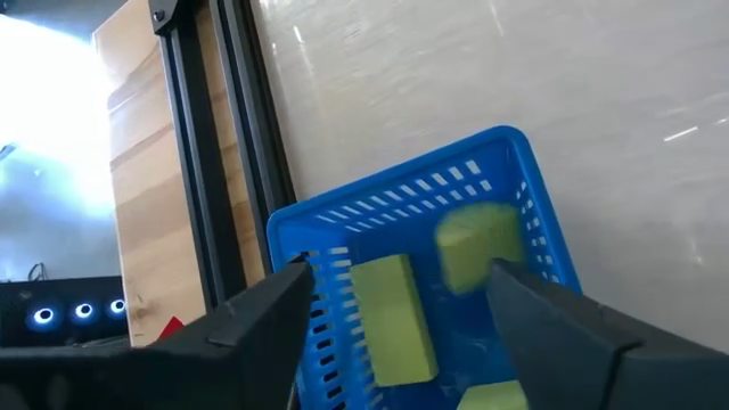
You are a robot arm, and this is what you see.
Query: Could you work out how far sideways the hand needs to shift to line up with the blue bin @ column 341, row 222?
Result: left 2.3 cm
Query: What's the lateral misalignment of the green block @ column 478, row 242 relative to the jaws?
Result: right 3.6 cm
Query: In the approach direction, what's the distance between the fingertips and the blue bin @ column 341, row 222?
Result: 6.7 cm
